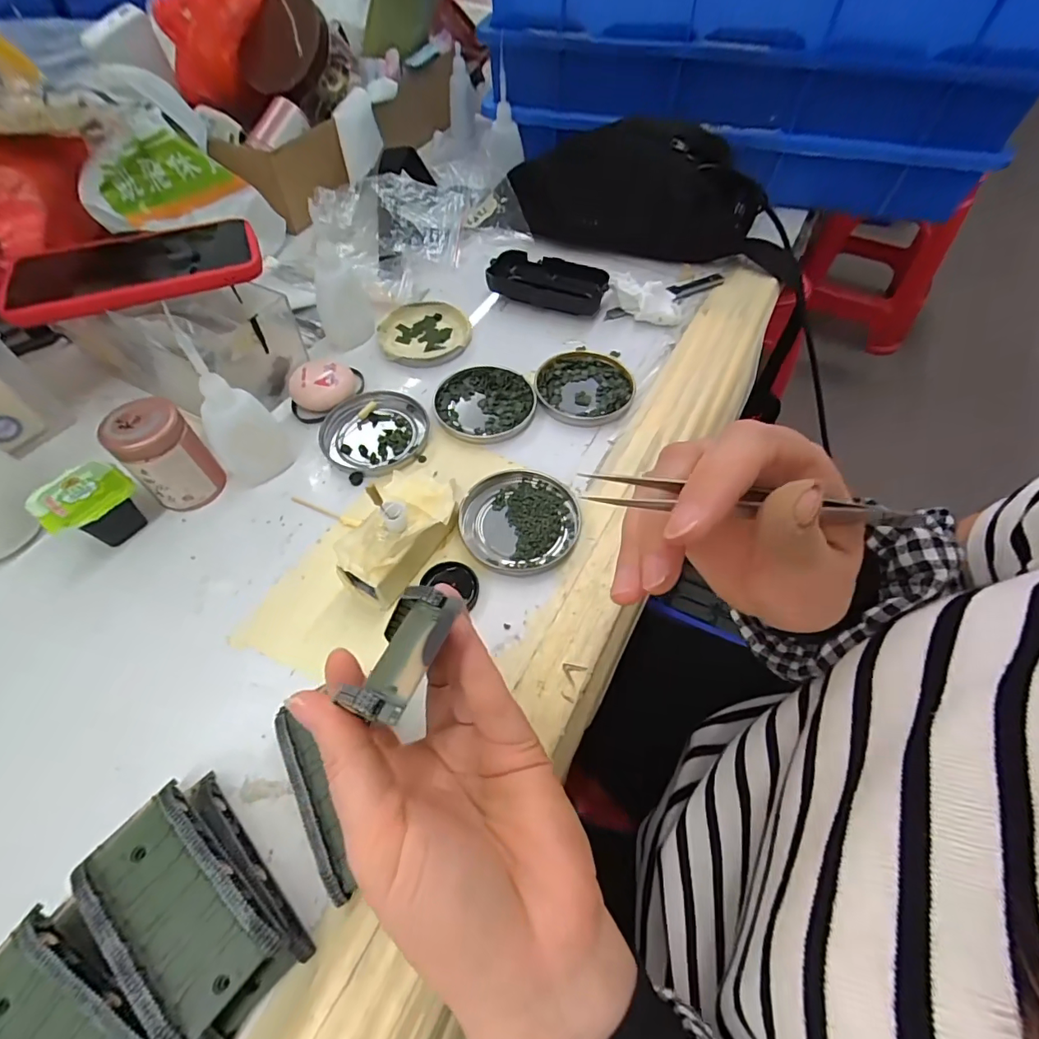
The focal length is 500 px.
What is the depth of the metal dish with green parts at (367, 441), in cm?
38.3
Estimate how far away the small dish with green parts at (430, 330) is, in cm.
44.7
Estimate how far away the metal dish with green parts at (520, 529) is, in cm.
33.5
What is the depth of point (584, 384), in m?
0.403
